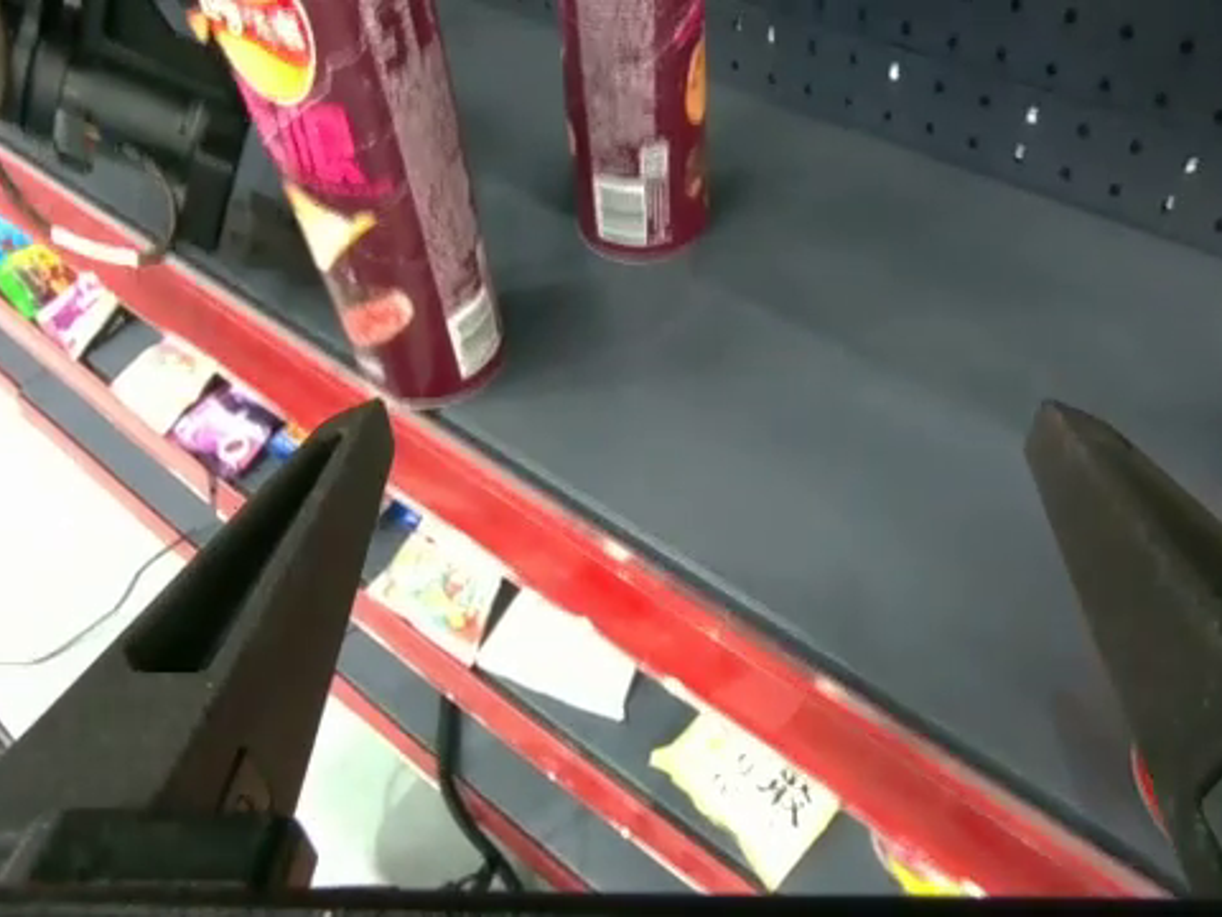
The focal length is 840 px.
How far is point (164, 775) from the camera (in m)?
0.07
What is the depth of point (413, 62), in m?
0.25
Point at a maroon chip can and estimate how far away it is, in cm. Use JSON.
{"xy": [653, 47], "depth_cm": 31.2}
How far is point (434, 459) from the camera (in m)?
0.35
